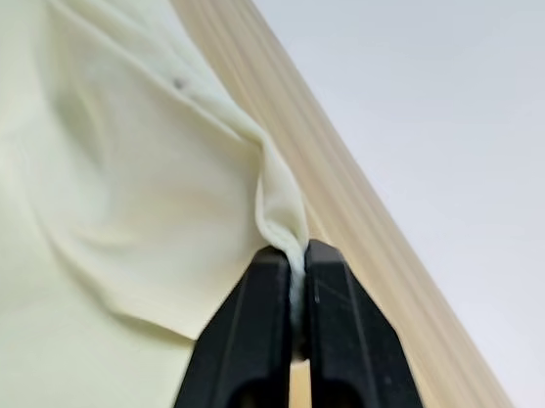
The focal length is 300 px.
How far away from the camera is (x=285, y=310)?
2.49 inches

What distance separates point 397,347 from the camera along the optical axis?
2.20 inches

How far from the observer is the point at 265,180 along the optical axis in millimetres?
89

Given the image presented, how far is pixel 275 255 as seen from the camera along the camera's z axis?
0.248 ft

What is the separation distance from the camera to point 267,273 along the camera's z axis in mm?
70

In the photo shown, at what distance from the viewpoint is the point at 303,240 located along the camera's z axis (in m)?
0.08
